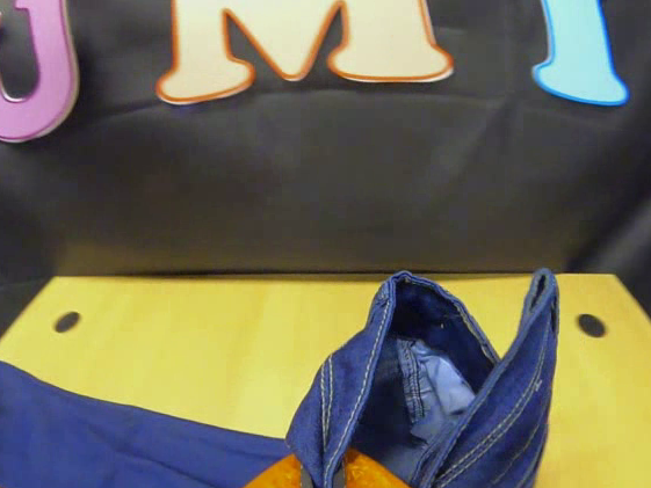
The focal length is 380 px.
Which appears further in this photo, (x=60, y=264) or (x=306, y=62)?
(x=60, y=264)

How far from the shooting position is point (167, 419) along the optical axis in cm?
35.7

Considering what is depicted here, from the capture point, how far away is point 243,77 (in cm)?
41.8

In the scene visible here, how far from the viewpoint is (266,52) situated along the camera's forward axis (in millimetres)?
398

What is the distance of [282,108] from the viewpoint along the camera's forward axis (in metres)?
0.449

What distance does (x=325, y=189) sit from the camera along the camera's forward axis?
52.7 centimetres

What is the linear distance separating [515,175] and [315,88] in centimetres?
32.1

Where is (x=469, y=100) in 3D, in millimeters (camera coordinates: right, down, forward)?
(188, -223, 435)

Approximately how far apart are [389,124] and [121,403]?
21.02 inches

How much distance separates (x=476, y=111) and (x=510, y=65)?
95mm

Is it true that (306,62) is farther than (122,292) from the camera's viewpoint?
No

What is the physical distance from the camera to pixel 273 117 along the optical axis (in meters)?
0.457

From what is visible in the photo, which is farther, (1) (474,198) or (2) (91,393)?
(1) (474,198)

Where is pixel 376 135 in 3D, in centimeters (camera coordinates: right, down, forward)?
(6.7, -16.7, 47.4)

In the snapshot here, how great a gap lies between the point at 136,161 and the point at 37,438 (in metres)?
0.455

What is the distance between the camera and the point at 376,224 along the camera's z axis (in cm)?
56.4

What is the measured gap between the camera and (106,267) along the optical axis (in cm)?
59.2

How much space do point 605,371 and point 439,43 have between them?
55.0cm

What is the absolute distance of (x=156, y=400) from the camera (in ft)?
1.256

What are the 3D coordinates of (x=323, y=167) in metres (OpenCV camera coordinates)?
(-0.003, -0.121, 0.505)

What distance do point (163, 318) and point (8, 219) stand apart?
15.45 inches
